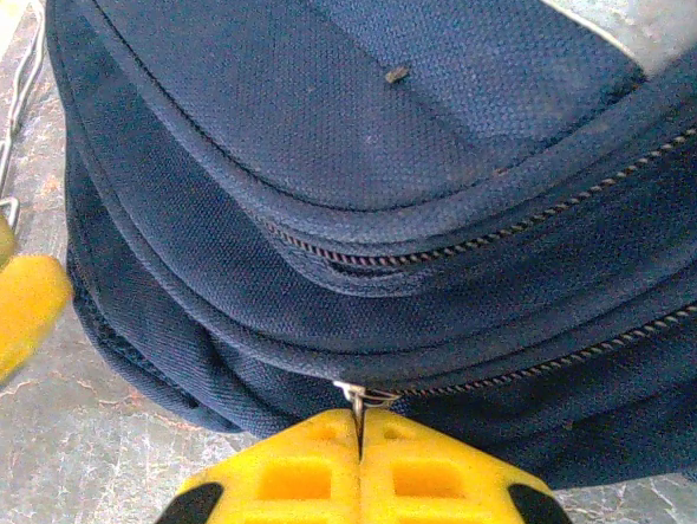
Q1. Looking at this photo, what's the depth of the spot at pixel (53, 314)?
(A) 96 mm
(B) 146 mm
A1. B

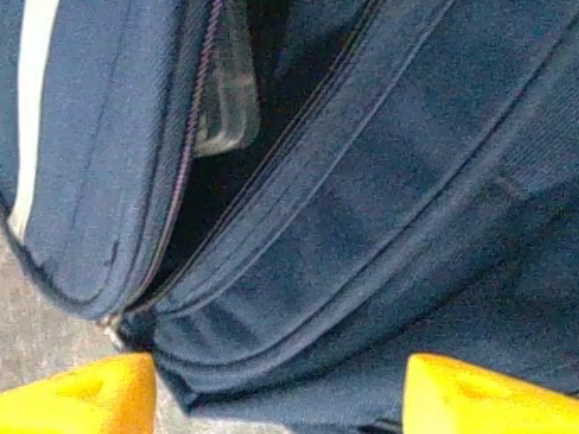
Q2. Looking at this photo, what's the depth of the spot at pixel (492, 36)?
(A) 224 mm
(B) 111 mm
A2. B

